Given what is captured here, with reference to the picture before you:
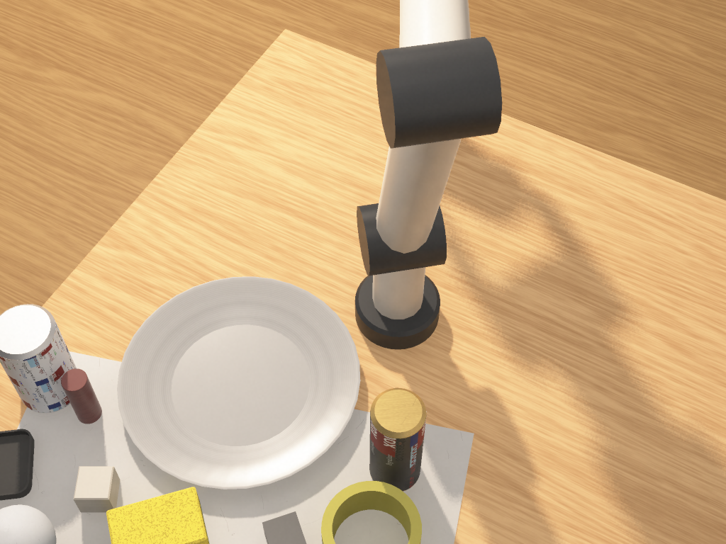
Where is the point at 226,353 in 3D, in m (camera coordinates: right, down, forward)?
(-0.153, 0.091, 1.165)

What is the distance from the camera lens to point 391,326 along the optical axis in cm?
115.0

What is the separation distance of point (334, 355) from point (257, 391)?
94 mm

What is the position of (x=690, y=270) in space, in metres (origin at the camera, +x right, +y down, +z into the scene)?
(0.389, -0.002, 1.236)

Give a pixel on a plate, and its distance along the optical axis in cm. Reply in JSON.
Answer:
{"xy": [238, 382], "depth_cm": 114.3}

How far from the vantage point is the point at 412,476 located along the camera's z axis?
3.447 ft

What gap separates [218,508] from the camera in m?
1.06

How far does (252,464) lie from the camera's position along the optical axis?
1.08m

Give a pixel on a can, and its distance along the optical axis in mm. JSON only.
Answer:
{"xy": [35, 357], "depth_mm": 1034}

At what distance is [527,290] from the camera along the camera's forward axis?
1.22 metres

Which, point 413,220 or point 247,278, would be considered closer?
point 413,220

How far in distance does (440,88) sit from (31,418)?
2.068 ft

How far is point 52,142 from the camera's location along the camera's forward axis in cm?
223.0

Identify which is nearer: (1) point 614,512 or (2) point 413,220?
(2) point 413,220

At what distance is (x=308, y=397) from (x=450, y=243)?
270 millimetres

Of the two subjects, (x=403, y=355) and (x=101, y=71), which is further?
(x=101, y=71)

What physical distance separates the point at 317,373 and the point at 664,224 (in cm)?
47.1

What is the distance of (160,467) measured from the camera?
106.8 centimetres

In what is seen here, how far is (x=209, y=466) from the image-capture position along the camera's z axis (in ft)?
3.53
